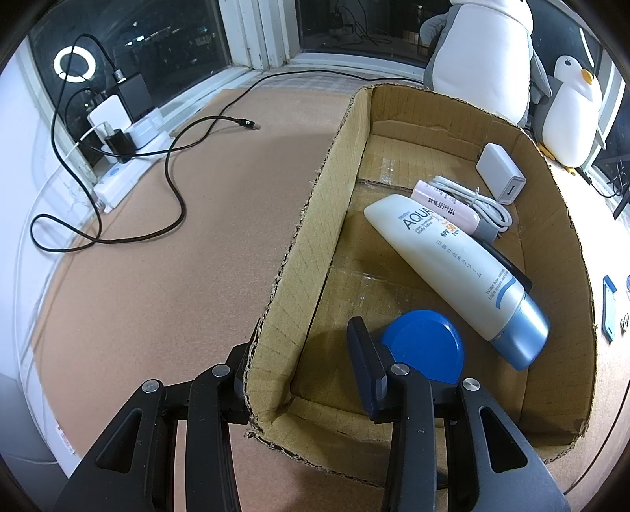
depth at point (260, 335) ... 7 centimeters.
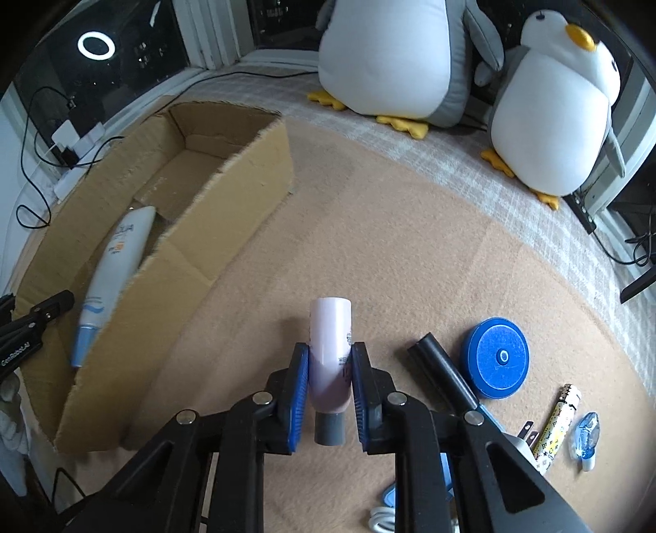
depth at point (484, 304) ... 15 centimeters.
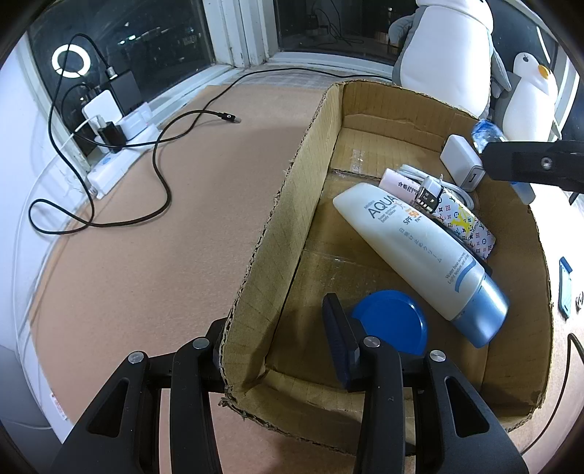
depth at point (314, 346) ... 12 centimeters.
